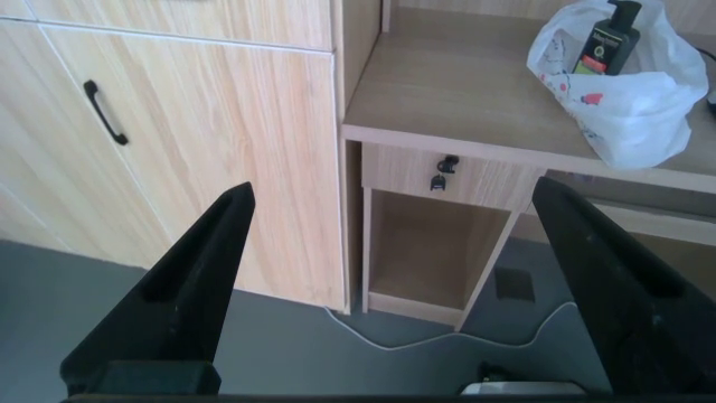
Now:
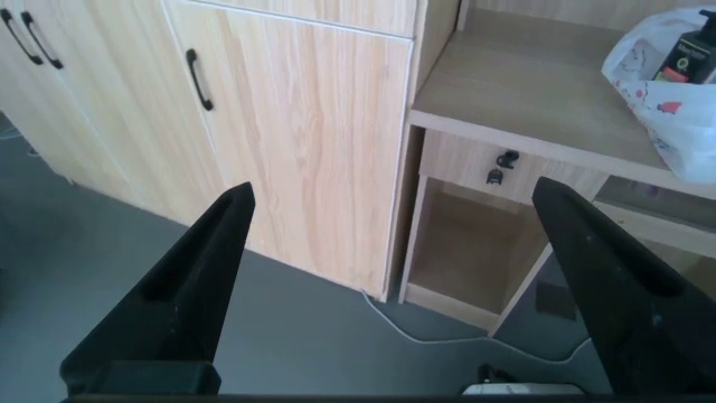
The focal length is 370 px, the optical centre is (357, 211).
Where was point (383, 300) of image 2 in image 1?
[347, 312]
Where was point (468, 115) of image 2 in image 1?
[402, 124]
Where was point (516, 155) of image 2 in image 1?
[456, 159]
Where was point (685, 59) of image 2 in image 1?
[601, 47]
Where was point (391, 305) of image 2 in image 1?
[355, 316]
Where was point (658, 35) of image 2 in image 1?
[574, 24]
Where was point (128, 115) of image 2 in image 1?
[30, 158]
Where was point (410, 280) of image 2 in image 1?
[370, 289]
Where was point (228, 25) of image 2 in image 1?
[127, 51]
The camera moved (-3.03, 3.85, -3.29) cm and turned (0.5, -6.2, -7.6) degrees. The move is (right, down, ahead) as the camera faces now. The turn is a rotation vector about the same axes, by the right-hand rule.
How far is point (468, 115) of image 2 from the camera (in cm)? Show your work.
In image 1: (402, 124)
Lens distortion: small
With the camera's turn undone = (402, 124) rotated by (-0.5, 6.2, 7.6) degrees = (454, 135)
Shift in y = 135 - 115 = 20 px
Pixels from centre = 135 - 211 = -76 px
Depth = (focal length * move down - pixels from centre * move ahead) / shift = (370 * 3.85 - (-76) * (-3.29)) / 20 = (1424.5 - 250.04) / 20 = 1174.46 / 20 = 58.7 cm
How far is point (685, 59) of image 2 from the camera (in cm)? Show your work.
In image 1: (601, 47)
Lens distortion: small
With the camera's turn undone = (601, 47) rotated by (-0.5, 6.2, 7.6) degrees = (684, 76)
Shift in y = 76 - 59 = 17 px
Pixels from centre = 76 - 211 = -135 px
Depth = (focal length * move down - pixels from centre * move ahead) / shift = (370 * 3.85 - (-135) * (-3.29)) / 17 = (1424.5 - 444.15) / 17 = 980.35 / 17 = 57.7 cm
